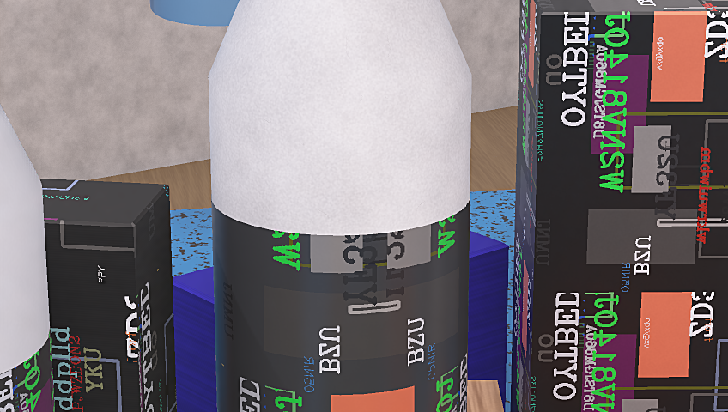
In this picture, how far from the camera is the spot at x=521, y=58 (millimeters)?

668 millimetres

depth of the spot at x=176, y=136
Report lengths in millimeters.

4011 millimetres

Which of these two is further from the camera: the spot at x=682, y=402, the spot at x=301, y=333?

the spot at x=682, y=402

Between the spot at x=609, y=184 and the spot at x=74, y=172, which is further from where the shot was taken?

the spot at x=74, y=172

What is the true 3D distance from the spot at x=682, y=402 to the spot at x=301, y=333 (millimeters)?

163 millimetres

Can you measure the spot at x=176, y=136 to the spot at x=574, y=312 (millimeters)?

3414 millimetres

